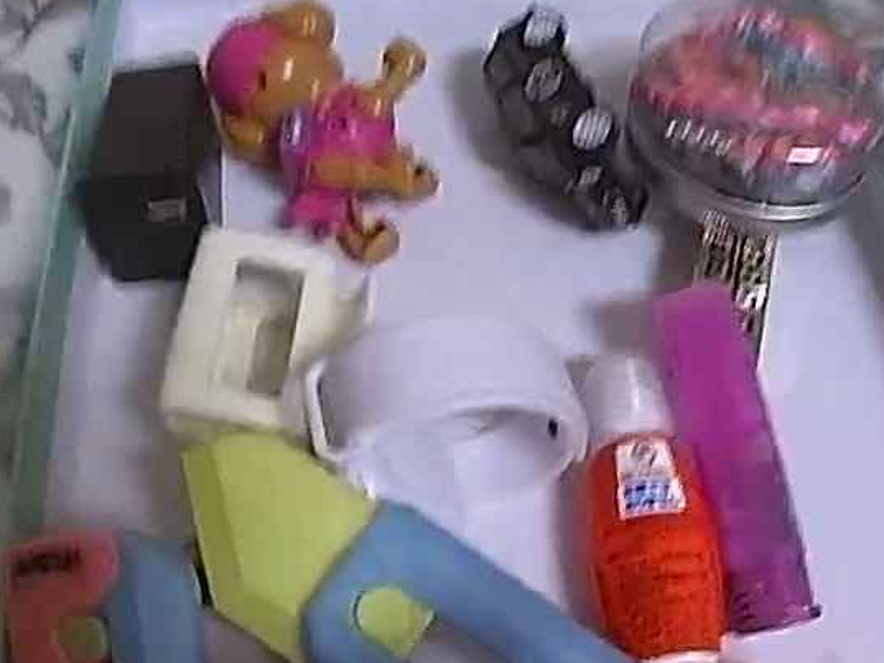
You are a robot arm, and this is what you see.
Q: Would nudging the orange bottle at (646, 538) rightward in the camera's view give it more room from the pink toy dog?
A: Yes
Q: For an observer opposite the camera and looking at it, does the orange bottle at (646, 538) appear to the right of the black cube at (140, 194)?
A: No
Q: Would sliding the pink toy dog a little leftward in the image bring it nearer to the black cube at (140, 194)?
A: Yes
